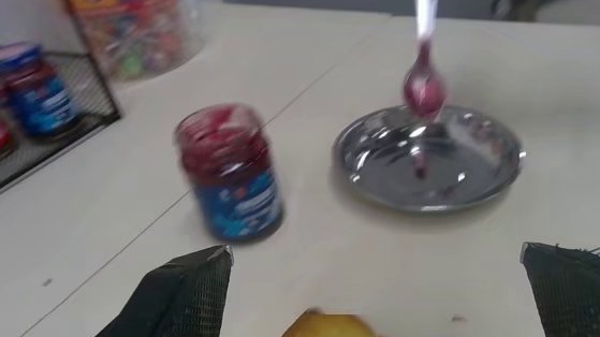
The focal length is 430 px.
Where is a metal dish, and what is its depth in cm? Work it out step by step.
Location: (411, 164)
Edge pixels: (334, 159), (522, 159)
Size in the image = 522 − 334 = 188 px
Real size ≈ 13.7 cm
Depth = focal length × real size ÷ size in the image = 430 × 13.7 ÷ 188 = 31.3 cm
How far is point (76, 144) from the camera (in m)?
0.43
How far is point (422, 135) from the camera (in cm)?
36.6
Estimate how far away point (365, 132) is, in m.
0.36
